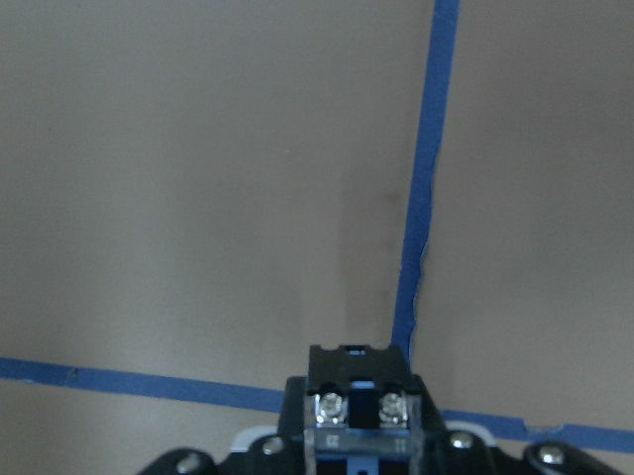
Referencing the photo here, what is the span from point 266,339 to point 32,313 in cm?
10.4

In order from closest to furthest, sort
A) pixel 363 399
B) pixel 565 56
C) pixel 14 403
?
pixel 363 399 → pixel 565 56 → pixel 14 403

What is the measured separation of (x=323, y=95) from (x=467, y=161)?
0.064m

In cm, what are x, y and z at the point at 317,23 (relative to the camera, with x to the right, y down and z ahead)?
(0.0, -8.7, 18.4)

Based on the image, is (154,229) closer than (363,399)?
No

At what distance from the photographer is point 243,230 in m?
0.192

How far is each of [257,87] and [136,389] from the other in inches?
5.47

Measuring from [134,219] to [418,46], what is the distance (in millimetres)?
137

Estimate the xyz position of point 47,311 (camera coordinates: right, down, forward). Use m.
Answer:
(-0.118, 0.031, 0.200)

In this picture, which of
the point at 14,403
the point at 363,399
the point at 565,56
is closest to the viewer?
the point at 363,399

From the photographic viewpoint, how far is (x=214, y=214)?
0.192m

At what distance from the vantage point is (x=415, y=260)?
0.189m

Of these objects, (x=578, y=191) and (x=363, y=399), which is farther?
(x=578, y=191)

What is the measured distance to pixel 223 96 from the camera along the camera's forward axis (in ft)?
0.619

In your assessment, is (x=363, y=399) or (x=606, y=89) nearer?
(x=363, y=399)

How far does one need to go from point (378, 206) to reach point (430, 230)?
0.91 inches

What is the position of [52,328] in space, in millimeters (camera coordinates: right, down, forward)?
(-116, 39, 200)

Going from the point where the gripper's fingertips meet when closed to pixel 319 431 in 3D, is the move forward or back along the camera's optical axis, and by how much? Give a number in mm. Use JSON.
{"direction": "back", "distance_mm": 41}

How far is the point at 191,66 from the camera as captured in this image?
18.8 cm

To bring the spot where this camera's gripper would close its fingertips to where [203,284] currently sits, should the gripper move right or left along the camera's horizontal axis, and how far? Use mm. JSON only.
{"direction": "left", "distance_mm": 61}

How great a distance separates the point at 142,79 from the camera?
0.190m

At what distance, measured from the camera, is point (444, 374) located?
192 mm

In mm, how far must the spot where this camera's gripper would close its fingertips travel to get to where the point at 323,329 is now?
40

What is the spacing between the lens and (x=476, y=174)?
0.185 metres

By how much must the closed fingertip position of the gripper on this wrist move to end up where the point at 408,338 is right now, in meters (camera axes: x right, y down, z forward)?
(0.025, -0.016, 0.031)

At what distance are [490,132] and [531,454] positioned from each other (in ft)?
0.404

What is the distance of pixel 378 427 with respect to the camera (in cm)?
12.0
